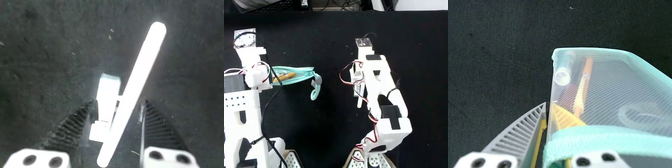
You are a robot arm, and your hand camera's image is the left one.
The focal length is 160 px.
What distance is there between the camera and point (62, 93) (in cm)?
14.7

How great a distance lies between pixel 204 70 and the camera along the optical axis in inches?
5.22

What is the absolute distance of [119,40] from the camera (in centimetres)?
12.7

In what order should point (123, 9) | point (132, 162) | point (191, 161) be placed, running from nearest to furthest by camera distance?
point (191, 161) → point (123, 9) → point (132, 162)

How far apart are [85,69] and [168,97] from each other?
0.078 m

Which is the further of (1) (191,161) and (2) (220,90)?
(2) (220,90)

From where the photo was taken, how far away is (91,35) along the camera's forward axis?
127 mm

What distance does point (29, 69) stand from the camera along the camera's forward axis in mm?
140

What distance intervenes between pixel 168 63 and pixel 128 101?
4.5 cm

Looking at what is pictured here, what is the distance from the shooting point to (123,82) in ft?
0.457

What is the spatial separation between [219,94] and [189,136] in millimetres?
49

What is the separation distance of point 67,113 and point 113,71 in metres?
0.061

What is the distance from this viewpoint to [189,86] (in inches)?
5.44

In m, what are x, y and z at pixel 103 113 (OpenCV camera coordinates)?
(-0.006, 0.027, 0.134)

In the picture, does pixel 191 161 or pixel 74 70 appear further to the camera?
pixel 74 70

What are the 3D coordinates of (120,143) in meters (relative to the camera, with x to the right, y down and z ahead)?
(0.011, 0.063, 0.163)

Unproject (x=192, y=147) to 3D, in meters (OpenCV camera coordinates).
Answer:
(0.083, 0.066, 0.161)

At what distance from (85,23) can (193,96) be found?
11.1 centimetres

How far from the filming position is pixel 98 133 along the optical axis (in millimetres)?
138

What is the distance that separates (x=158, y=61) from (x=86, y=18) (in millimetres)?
67

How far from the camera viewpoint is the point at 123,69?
0.444ft

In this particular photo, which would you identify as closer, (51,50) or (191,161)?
(191,161)

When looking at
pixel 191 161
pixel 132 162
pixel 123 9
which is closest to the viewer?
pixel 191 161
